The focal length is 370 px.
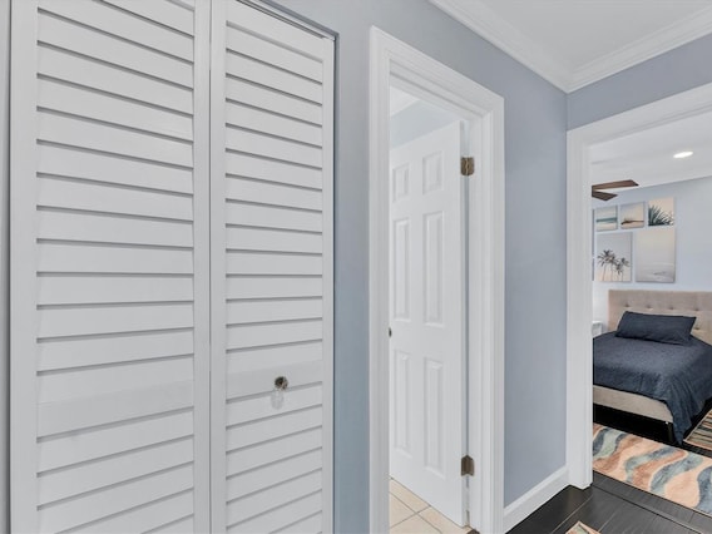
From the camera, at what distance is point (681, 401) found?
2825 mm

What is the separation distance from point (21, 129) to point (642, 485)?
10.7 ft

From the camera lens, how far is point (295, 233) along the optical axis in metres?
1.16

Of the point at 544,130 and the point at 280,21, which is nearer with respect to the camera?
the point at 280,21

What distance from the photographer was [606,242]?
5022 millimetres

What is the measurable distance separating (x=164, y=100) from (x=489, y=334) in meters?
1.57

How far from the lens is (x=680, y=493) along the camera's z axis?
2125 millimetres

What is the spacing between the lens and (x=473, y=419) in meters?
1.84

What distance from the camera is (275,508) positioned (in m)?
1.11

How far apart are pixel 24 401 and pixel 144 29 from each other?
0.89 meters

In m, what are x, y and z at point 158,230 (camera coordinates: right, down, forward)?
(-0.49, -0.09, 0.96)

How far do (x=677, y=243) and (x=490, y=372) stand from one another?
13.8 feet

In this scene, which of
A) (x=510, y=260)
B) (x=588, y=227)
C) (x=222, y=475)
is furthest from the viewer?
(x=588, y=227)

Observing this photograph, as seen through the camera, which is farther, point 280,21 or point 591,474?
point 591,474

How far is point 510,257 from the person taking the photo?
6.21 feet

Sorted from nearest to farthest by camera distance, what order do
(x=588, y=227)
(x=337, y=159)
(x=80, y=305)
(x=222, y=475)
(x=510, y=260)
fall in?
1. (x=80, y=305)
2. (x=222, y=475)
3. (x=337, y=159)
4. (x=510, y=260)
5. (x=588, y=227)

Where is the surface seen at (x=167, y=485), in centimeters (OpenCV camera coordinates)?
(-47, 55, 96)

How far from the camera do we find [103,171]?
89 cm

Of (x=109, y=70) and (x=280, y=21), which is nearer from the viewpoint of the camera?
(x=109, y=70)

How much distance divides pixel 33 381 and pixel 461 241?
164 centimetres

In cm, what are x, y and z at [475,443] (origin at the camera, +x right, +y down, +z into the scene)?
(59, 87, 182)

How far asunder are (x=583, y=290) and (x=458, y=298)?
93 centimetres

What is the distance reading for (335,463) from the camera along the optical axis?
48.6 inches
